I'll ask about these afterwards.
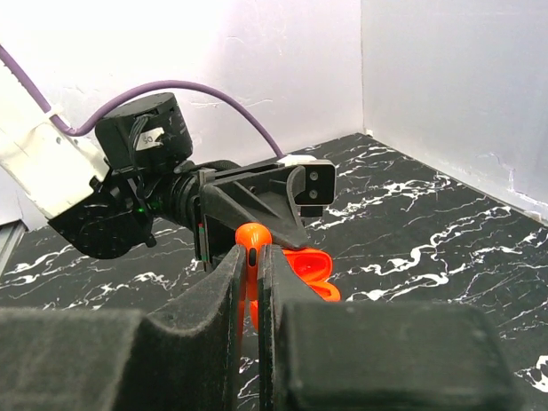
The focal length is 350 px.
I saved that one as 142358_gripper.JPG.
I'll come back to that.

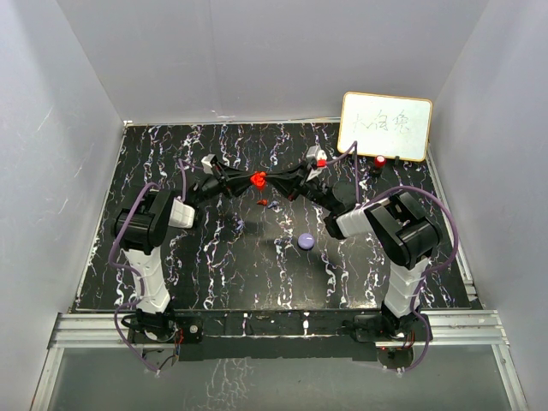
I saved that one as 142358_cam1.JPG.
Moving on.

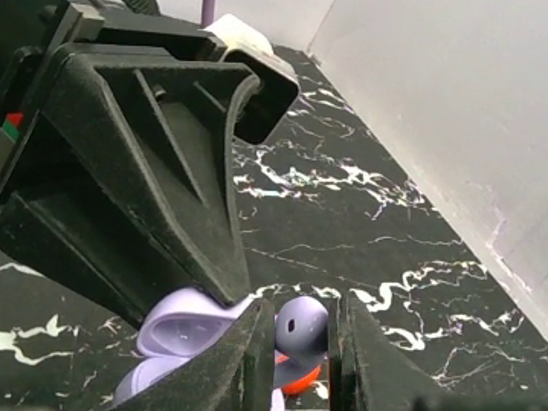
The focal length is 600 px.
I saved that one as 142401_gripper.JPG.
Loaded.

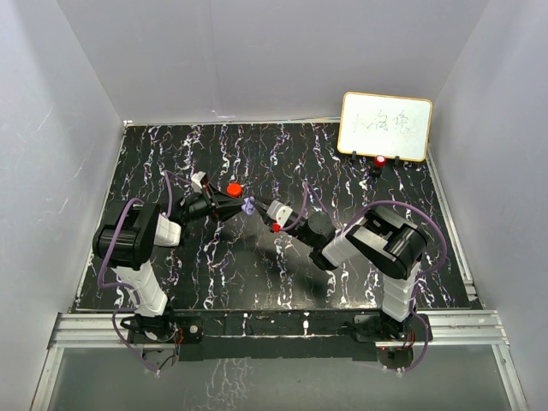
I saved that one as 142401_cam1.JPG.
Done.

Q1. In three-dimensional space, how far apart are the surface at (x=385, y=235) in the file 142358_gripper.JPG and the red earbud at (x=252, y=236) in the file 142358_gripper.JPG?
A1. Estimated: 14.2 inches.

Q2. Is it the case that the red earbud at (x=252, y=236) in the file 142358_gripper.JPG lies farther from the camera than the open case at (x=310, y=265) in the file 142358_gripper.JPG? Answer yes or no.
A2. No

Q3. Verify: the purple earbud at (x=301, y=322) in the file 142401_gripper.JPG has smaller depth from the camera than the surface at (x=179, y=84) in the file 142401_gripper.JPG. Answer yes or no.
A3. Yes

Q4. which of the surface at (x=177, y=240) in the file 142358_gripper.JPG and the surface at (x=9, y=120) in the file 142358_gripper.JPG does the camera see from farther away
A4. It would be the surface at (x=177, y=240) in the file 142358_gripper.JPG.

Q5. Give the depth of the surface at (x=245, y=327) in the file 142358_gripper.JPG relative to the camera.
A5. The surface at (x=245, y=327) in the file 142358_gripper.JPG sits about 14.7 inches away.

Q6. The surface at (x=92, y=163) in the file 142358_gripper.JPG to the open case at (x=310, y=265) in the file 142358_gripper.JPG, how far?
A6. The distance is about 8.4 inches.

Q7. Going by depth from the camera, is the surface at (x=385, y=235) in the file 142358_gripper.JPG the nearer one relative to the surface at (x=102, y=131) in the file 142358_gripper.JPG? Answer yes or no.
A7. No

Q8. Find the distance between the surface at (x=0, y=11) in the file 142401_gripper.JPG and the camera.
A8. That's 8.5 inches.

